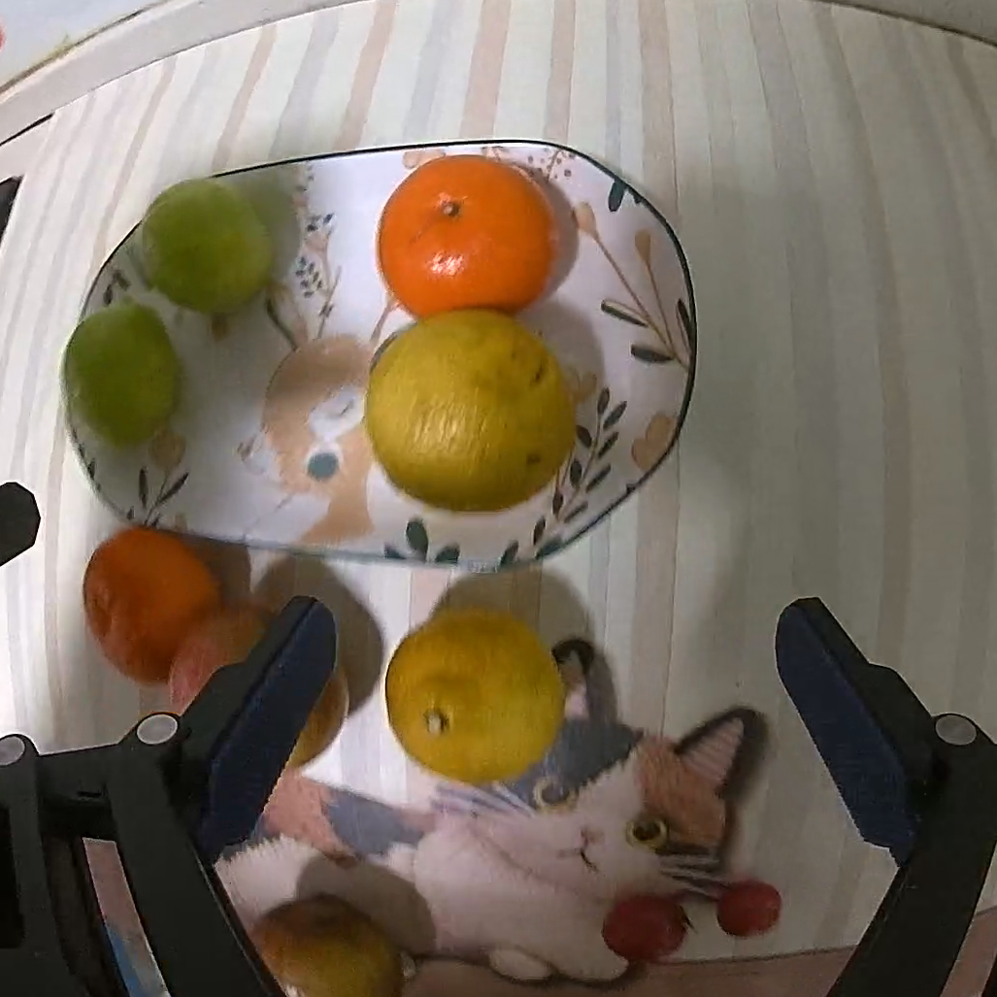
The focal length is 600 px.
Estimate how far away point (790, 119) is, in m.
0.232
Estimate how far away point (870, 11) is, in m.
0.243
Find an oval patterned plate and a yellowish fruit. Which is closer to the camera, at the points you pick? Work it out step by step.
Oval patterned plate: pixel (257, 469), depth ≈ 21.9 cm
Yellowish fruit: pixel (468, 413), depth ≈ 15.4 cm
Compare the depths: 15.4 < 21.9
Closer to the camera: yellowish fruit
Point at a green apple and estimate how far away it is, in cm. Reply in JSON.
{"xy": [204, 237], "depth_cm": 18.5}
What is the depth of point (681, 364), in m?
0.192
